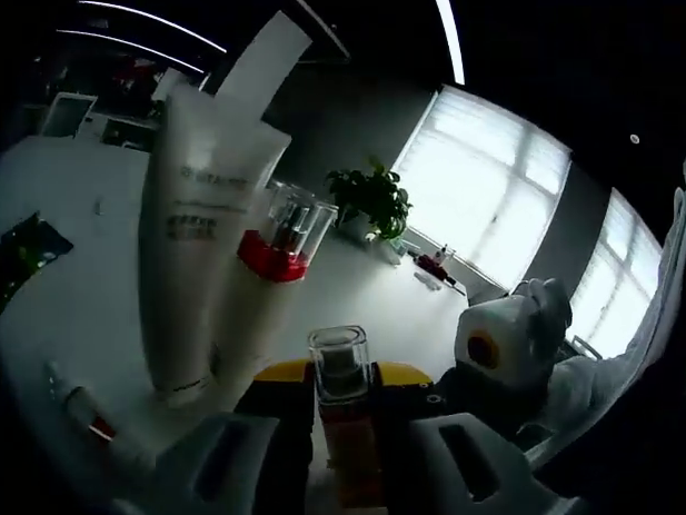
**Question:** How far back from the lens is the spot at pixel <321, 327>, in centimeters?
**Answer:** 31.2 centimeters

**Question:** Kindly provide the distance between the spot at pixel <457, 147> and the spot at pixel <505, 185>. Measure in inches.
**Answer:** 25.9 inches

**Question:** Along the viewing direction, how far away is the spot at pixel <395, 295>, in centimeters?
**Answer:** 59.6 centimeters

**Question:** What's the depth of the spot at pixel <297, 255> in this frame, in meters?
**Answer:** 0.133 meters

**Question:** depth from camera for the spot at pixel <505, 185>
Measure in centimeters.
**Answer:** 189.1 centimeters

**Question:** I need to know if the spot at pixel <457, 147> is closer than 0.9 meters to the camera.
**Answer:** no

